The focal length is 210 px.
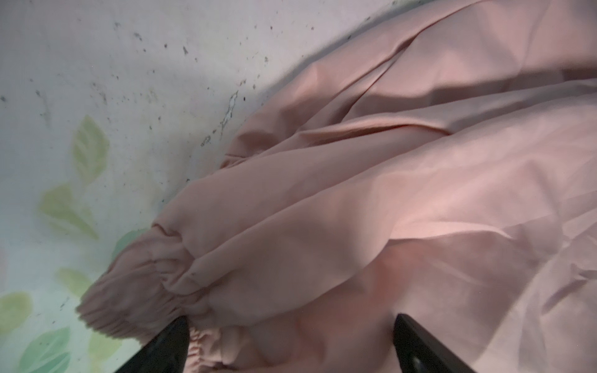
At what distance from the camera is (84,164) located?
4.35 inches

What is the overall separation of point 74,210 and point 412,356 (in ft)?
0.565

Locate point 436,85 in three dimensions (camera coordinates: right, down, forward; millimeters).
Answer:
(90, -68, 130)

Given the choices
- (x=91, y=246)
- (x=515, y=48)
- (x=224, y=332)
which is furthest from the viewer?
(x=515, y=48)

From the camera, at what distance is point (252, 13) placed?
119mm

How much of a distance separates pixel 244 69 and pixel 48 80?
0.310ft

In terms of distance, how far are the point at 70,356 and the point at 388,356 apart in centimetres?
17.6

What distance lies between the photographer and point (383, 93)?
0.128 metres

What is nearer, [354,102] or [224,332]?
[224,332]

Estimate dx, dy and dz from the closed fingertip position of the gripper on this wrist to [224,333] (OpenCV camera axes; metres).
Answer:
(-0.030, 0.005, 0.002)

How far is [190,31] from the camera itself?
4.47 inches

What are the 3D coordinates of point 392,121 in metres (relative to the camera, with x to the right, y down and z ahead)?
(0.053, -0.039, 0.109)

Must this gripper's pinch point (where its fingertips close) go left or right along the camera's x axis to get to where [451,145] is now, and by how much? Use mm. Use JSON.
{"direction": "right", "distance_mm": 74}

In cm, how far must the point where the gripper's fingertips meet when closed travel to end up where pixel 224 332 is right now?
3.0

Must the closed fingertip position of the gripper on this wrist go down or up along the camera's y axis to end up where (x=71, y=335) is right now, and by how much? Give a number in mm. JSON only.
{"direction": "down", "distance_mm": 20}

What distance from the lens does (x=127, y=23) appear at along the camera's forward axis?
107 mm

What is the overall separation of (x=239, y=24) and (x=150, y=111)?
0.068 metres

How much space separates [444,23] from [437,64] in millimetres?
25

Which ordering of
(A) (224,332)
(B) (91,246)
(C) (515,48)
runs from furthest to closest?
(C) (515,48)
(B) (91,246)
(A) (224,332)

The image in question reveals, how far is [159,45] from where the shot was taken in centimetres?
11.1

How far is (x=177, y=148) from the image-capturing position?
12.0 centimetres

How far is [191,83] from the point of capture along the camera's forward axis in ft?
0.384

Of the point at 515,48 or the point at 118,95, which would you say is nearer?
the point at 118,95

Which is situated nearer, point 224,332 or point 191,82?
point 224,332

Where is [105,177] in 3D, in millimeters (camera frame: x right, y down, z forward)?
(-101, -13, 114)

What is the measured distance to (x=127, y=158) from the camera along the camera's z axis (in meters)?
0.115
